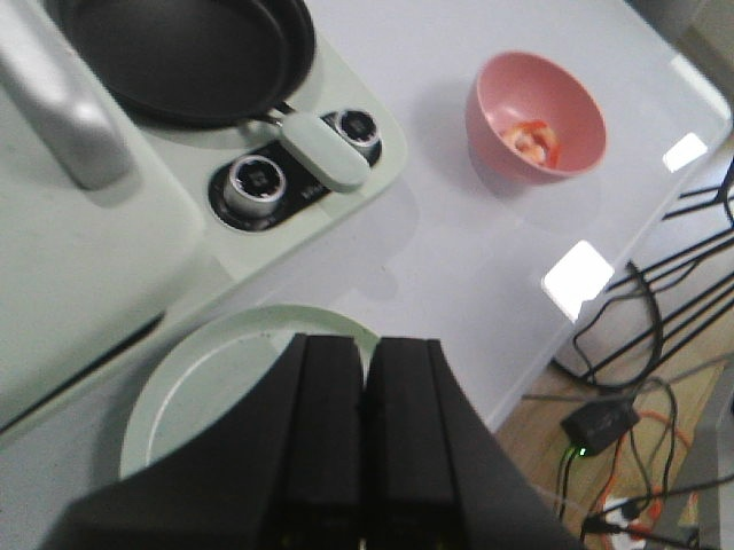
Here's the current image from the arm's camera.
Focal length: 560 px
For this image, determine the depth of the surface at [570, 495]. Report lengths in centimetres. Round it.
127 cm
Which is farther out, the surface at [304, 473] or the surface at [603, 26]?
the surface at [603, 26]
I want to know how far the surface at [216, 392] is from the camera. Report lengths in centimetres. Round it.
34 cm
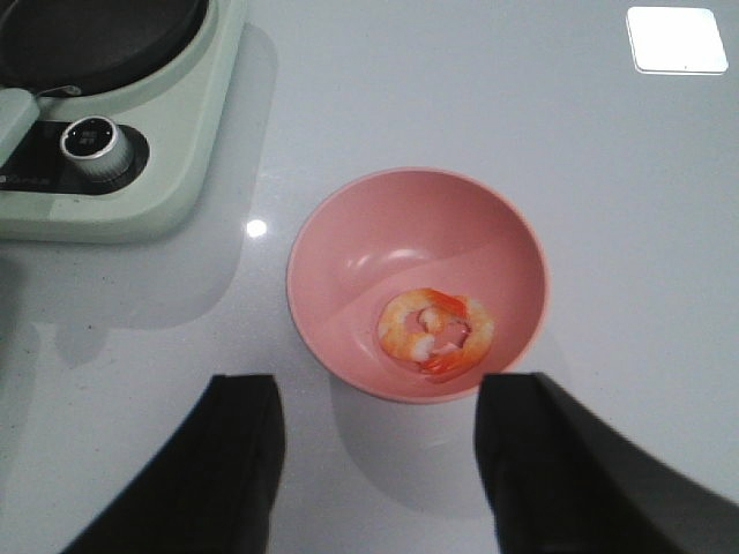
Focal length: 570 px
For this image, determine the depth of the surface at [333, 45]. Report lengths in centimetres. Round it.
46 cm
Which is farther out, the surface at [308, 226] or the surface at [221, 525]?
the surface at [308, 226]
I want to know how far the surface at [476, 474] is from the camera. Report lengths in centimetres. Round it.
30 cm
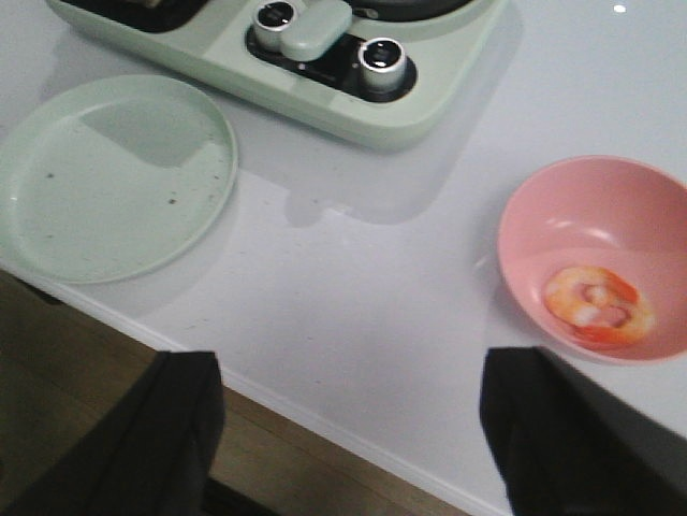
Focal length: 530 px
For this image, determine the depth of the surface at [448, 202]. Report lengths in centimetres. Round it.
40 cm
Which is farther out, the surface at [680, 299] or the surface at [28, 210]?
the surface at [28, 210]
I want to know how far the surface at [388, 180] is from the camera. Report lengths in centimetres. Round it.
41 cm
